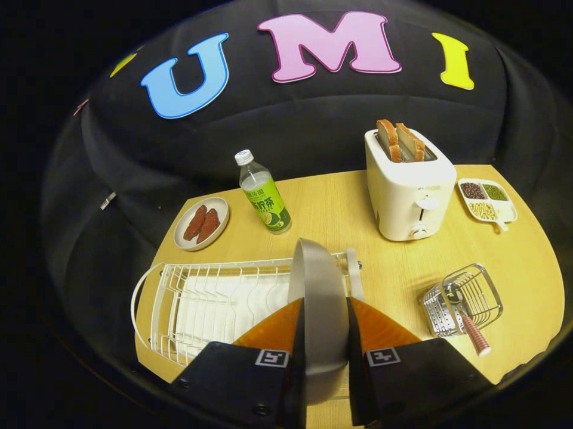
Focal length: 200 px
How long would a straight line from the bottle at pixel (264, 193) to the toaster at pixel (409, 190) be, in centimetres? The distance is about 23.4 centimetres.
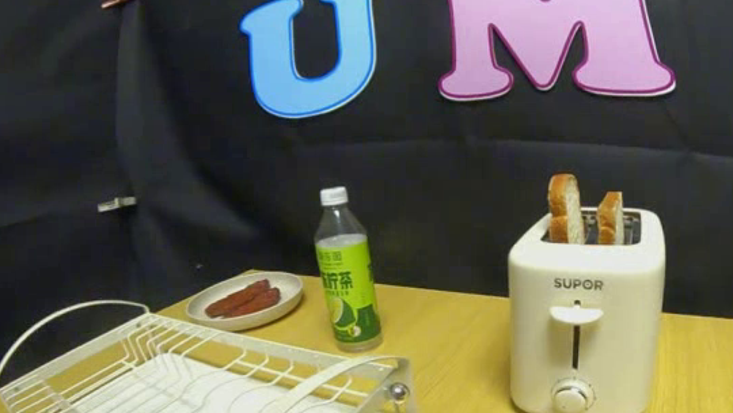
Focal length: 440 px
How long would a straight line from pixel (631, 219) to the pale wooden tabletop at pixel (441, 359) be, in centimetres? The distance is about 26.4 centimetres.
